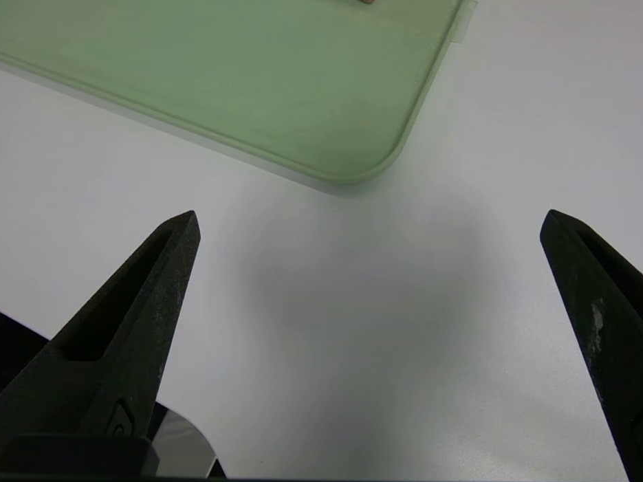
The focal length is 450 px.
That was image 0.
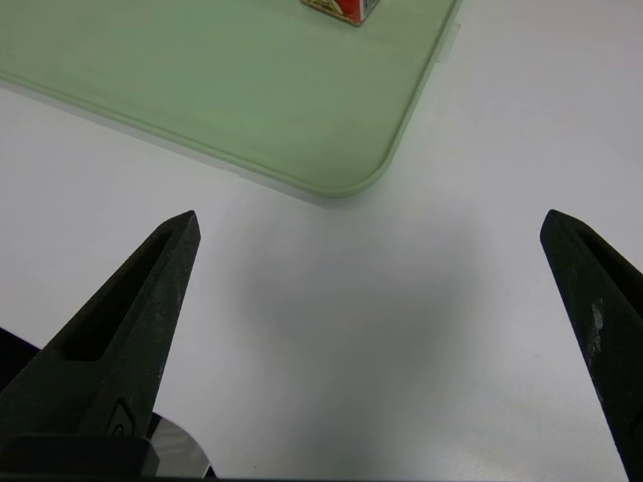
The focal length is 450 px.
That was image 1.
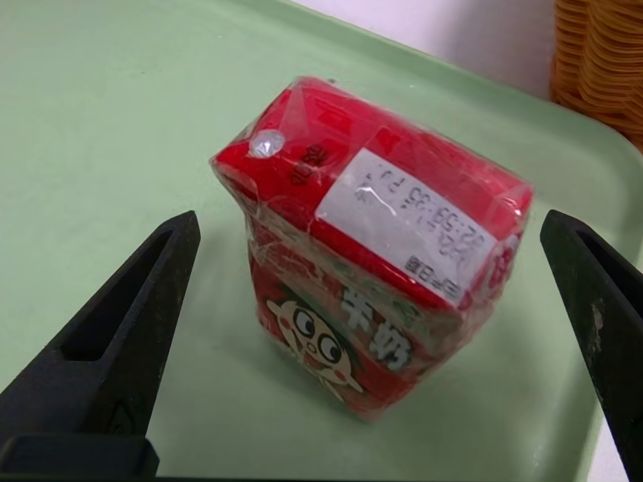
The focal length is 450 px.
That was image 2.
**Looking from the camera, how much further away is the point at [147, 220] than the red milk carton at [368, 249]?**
About 0.107 m.

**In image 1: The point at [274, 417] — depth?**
About 0.228 m.

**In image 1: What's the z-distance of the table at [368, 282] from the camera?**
About 0.241 m.

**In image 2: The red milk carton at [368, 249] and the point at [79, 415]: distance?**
About 0.048 m.

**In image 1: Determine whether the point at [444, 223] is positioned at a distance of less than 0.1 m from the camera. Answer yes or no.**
No.

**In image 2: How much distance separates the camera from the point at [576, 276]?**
About 0.099 m.

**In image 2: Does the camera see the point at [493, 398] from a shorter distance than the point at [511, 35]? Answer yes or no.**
Yes.

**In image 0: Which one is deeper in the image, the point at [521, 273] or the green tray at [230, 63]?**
The green tray at [230, 63].

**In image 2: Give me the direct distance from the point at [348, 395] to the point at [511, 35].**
About 0.214 m.

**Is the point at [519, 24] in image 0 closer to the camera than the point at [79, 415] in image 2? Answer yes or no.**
No.

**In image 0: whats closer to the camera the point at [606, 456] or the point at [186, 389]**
The point at [606, 456].

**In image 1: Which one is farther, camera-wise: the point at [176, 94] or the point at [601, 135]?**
The point at [176, 94].

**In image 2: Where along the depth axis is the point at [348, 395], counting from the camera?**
About 0.121 m.

